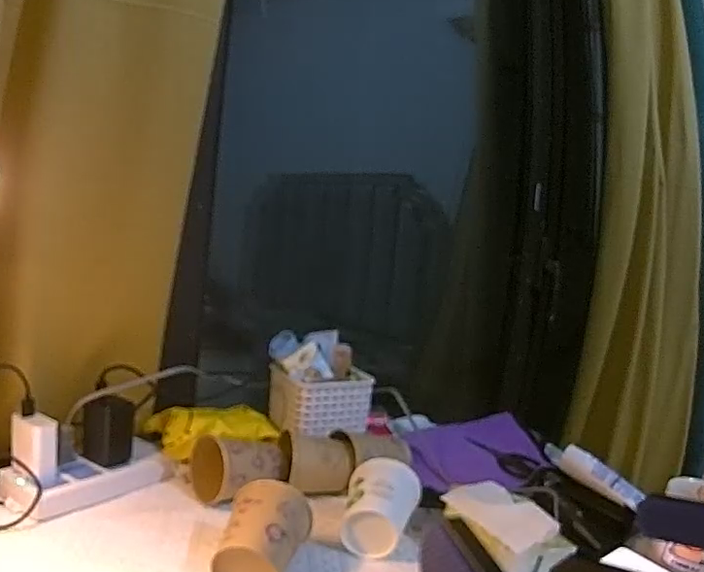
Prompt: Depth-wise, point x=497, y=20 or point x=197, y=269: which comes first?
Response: Point x=197, y=269.

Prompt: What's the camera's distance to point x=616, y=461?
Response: It's roughly 3.7 ft from the lens.

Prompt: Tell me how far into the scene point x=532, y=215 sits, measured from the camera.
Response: Approximately 4.0 ft.

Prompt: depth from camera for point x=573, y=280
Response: Close to 3.9 ft.

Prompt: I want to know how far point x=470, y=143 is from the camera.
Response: Approximately 4.2 ft.

